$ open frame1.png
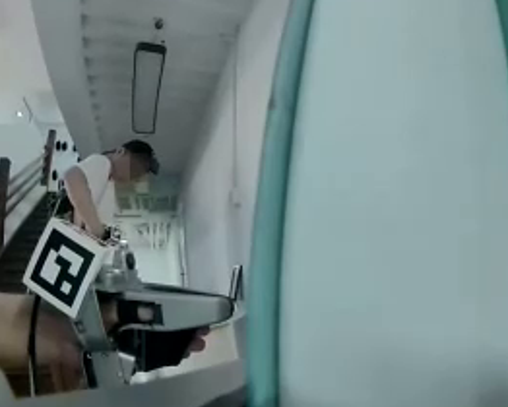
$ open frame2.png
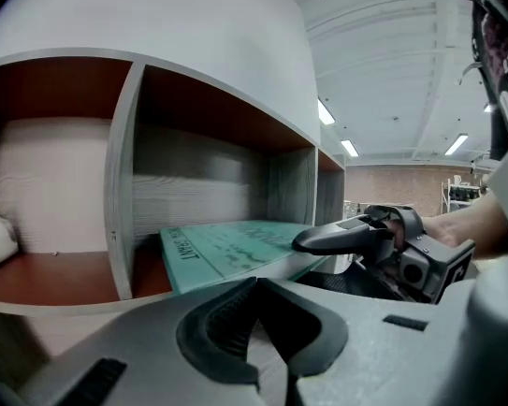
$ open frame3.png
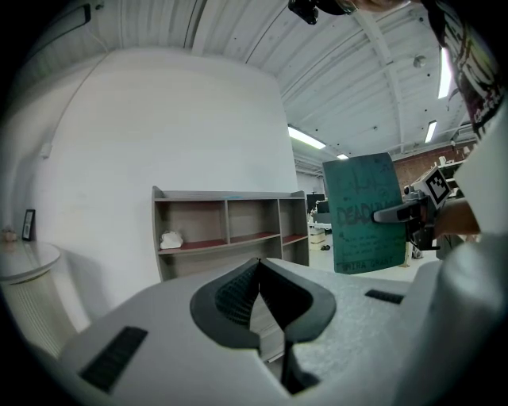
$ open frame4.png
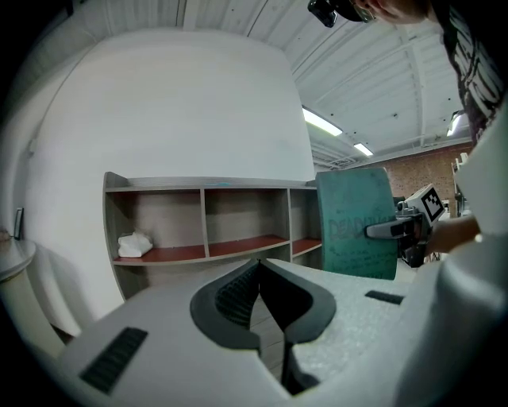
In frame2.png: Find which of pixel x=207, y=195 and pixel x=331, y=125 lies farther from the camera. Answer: pixel x=331, y=125
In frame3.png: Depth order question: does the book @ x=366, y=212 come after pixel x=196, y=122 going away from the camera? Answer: no
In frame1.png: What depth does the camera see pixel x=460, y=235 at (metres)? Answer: 0.052 meters
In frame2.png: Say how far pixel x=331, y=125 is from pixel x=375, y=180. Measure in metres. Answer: 2.335 meters
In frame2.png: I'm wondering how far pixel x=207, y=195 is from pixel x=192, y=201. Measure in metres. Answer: 0.029 meters
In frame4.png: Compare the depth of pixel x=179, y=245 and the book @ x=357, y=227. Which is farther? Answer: pixel x=179, y=245
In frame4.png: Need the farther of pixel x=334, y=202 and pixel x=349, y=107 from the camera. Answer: pixel x=349, y=107
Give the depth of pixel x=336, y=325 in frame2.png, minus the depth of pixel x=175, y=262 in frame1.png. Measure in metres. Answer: -5.152 meters
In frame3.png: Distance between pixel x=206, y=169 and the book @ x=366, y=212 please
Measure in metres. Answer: 0.699 meters
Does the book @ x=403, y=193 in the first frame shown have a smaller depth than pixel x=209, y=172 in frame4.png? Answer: yes
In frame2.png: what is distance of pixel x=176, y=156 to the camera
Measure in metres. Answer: 0.218 meters
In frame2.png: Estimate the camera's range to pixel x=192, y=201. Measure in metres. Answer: 0.243 meters
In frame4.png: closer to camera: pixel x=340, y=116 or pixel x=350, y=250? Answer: pixel x=350, y=250
